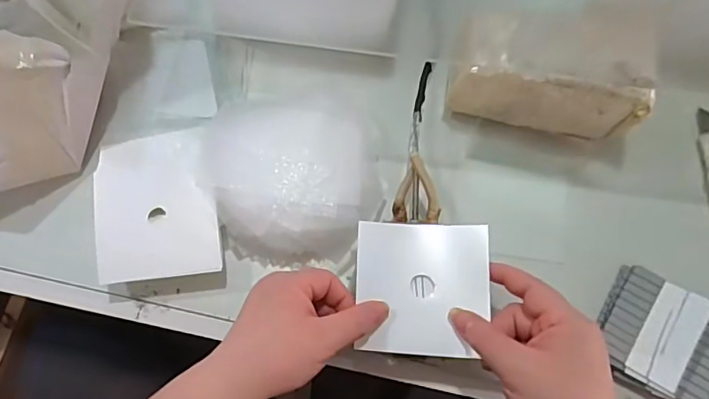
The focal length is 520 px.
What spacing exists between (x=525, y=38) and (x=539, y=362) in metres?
0.251

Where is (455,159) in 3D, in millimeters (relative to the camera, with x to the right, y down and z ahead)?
(88, -35, 475)

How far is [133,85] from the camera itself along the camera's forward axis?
18.62 inches

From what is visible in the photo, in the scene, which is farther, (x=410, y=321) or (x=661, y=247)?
(x=661, y=247)

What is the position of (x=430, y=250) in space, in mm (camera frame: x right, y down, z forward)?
(55, 38, 393)

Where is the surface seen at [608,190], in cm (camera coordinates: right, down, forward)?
(21.9, -0.7, 48.1)

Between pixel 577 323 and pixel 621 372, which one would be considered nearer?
pixel 577 323

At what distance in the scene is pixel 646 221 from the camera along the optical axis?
476mm

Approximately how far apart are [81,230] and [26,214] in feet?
0.224

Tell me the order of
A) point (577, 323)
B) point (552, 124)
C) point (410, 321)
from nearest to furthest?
point (577, 323), point (410, 321), point (552, 124)

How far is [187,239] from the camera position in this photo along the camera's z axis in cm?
40.4

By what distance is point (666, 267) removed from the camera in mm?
459

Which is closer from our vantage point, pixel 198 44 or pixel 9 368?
pixel 198 44

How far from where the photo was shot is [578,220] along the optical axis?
469 millimetres

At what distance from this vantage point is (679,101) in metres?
0.513

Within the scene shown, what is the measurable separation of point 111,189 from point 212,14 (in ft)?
0.672

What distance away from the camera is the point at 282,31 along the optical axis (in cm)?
50.4

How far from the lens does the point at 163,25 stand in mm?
483

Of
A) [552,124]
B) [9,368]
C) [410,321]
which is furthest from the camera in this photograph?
[9,368]

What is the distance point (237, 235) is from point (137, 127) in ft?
0.499

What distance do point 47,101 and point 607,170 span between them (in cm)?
48.2

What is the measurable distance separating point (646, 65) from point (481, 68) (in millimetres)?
128

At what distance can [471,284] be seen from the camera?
1.253ft
